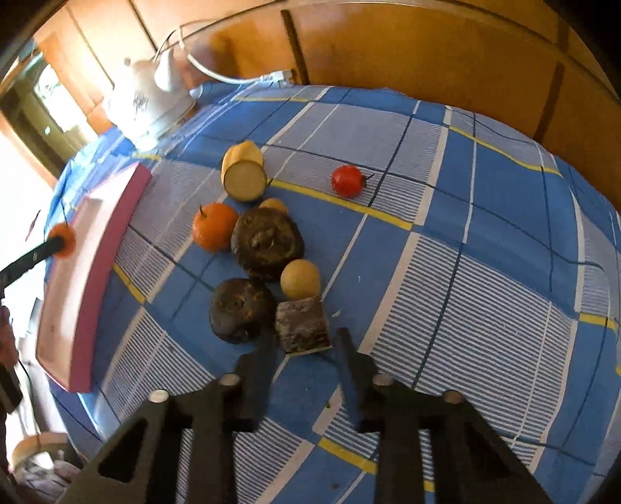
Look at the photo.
**Question:** the depth at the surface at 162,199? Answer in meters.
**Answer:** Somewhere near 0.235 meters.

**Question:** Check whether the distance from the camera to the surface at 410,201 is below 0.3 meters.
**Answer:** Yep.

**Question:** the surface at 139,387 further than 0.3 meters from cam
**Answer:** Nope.

**Question:** Give an estimate of the distance between the surface at 151,250 and the surface at 112,289. Answer in meters.
**Answer:** They're about 0.067 meters apart.

**Question:** I'd like the distance from the camera to the surface at 151,250. Answer in meters.
**Answer:** 0.205 meters, roughly.

**Question:** Which is closer to where the photo was taken from, the surface at 112,289 or the surface at 184,368?
**Answer:** the surface at 184,368

**Question:** How far does the camera sit from the surface at 304,370? Answer in meters.
**Answer:** That's 0.136 meters.

